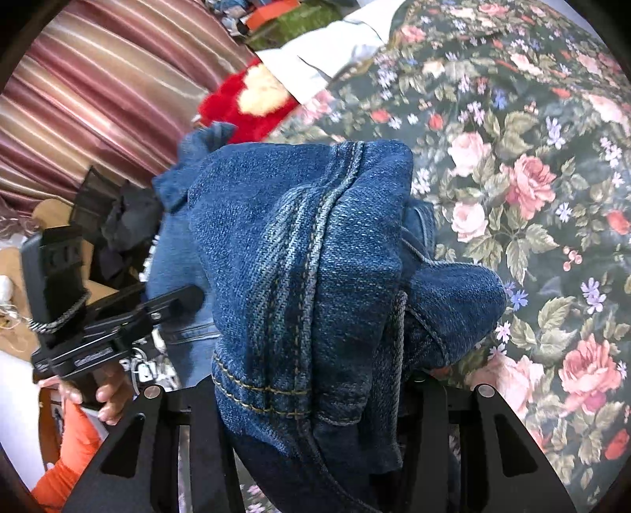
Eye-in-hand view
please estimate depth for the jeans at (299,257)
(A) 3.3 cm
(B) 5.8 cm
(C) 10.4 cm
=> (B)
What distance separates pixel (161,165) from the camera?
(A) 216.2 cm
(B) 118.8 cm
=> (B)
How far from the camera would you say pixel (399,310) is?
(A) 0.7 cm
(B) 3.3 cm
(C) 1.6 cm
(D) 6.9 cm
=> (D)
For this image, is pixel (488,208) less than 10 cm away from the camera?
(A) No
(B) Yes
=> (A)
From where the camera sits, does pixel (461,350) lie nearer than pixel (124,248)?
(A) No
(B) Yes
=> (B)
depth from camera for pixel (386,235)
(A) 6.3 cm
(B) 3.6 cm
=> (A)
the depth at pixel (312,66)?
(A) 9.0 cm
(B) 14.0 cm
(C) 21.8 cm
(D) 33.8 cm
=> (D)
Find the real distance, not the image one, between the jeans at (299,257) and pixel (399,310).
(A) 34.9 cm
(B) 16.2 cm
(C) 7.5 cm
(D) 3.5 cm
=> (D)
